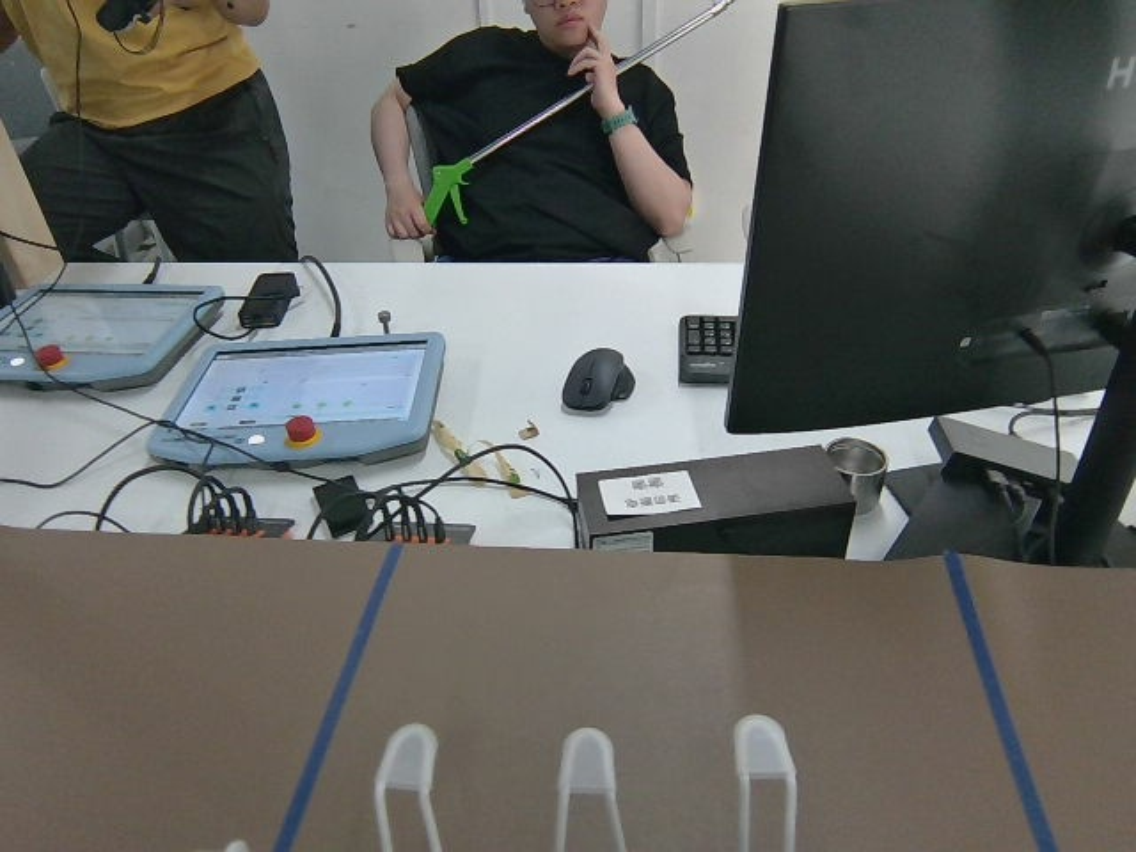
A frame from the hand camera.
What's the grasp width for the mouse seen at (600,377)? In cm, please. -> 8.1
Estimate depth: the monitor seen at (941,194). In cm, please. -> 53.3
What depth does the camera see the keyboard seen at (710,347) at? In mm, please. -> 975
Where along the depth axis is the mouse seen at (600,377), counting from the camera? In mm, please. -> 912
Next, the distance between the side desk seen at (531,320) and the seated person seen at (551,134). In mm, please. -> 621
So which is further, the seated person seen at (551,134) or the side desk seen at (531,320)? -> seated person
